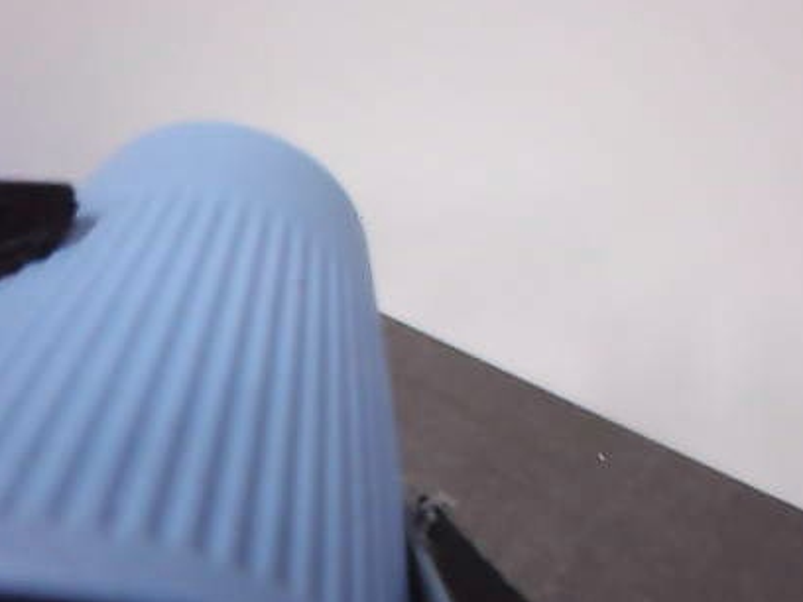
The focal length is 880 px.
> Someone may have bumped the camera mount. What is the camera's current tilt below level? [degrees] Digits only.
31
